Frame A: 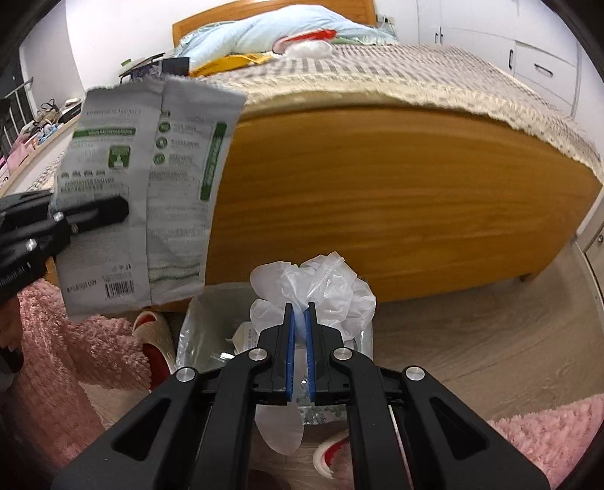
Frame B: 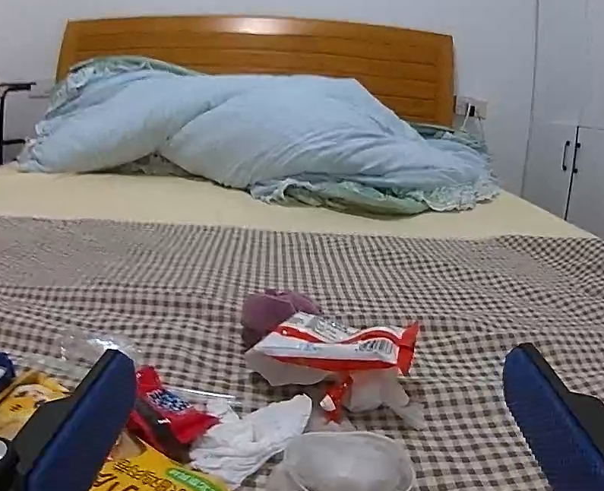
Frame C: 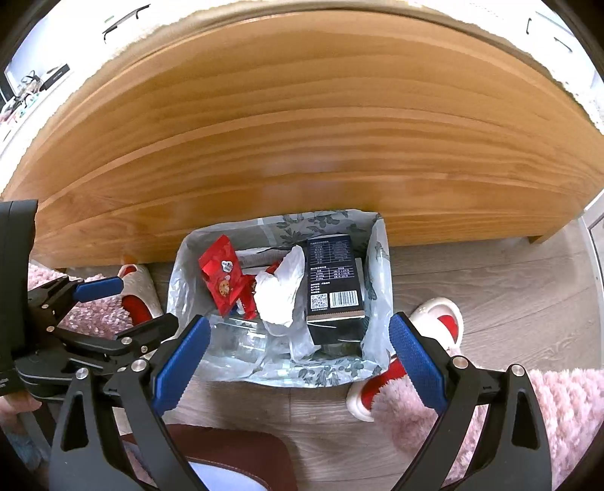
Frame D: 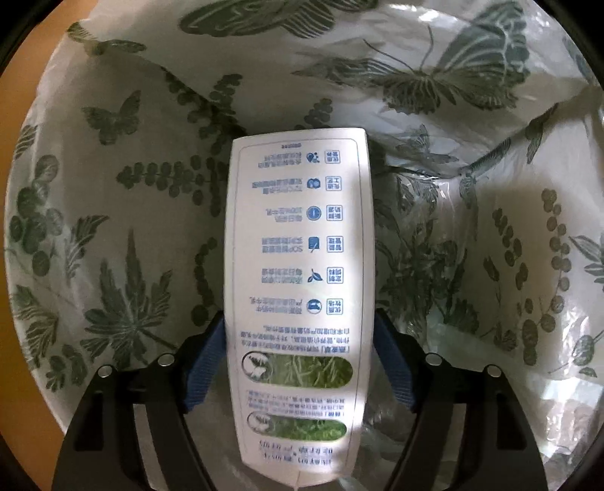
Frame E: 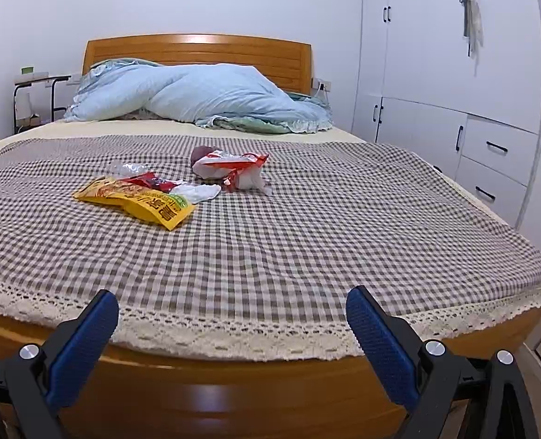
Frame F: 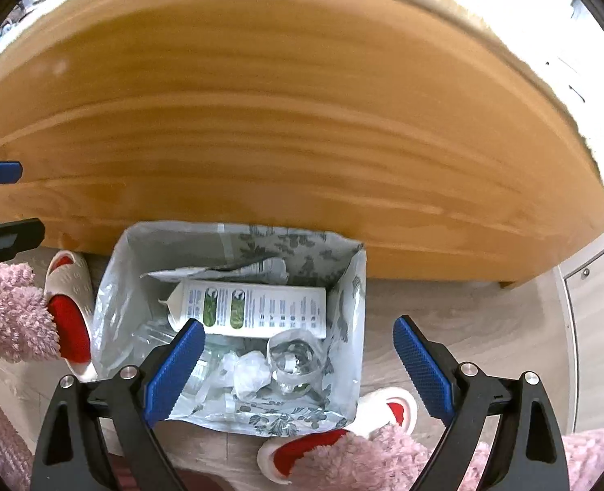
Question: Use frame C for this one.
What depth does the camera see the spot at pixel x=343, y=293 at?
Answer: around 23.8 centimetres

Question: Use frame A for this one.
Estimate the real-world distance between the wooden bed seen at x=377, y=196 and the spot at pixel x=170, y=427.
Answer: around 22.8 centimetres

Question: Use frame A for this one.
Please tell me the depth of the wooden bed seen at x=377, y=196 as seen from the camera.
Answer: around 21.4 centimetres

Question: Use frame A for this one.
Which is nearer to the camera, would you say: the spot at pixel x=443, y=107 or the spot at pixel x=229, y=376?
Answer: the spot at pixel x=229, y=376

